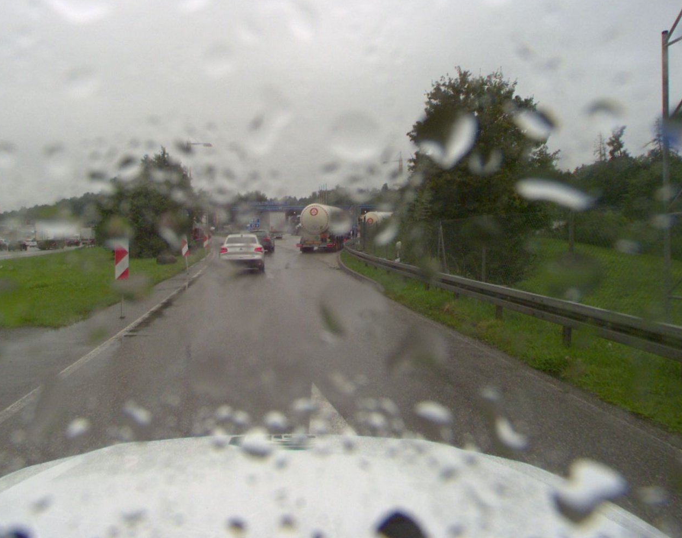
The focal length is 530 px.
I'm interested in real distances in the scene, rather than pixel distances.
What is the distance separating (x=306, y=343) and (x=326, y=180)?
93.1ft

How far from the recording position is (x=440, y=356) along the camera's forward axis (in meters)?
6.91

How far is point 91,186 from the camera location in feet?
29.6

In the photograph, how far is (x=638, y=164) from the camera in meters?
6.19

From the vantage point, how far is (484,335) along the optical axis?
27.8 feet

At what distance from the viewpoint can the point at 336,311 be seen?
10642 millimetres

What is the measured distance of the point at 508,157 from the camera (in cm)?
2594

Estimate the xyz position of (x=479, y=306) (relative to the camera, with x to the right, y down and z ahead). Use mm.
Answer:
(2436, 654, 10272)

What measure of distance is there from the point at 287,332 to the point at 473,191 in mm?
19717

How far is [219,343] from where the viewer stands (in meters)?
7.48

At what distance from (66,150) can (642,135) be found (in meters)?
8.46

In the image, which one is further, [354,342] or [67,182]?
[67,182]

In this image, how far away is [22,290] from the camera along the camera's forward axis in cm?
1261

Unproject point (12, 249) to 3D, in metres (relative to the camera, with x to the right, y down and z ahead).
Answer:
(-43.12, -2.41, 63.67)

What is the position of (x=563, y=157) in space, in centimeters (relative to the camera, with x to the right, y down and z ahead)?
(993, -514, 2578)

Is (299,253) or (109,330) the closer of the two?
(109,330)

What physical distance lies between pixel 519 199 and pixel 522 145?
8.89 ft

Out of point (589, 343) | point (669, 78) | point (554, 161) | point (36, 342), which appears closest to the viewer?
point (669, 78)

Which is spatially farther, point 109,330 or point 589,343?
point 109,330

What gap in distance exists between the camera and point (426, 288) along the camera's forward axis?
13.3 metres

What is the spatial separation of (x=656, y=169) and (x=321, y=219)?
97.0ft

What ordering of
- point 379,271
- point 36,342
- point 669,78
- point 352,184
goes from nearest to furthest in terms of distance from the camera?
point 669,78, point 36,342, point 379,271, point 352,184

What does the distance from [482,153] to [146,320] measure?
1887cm
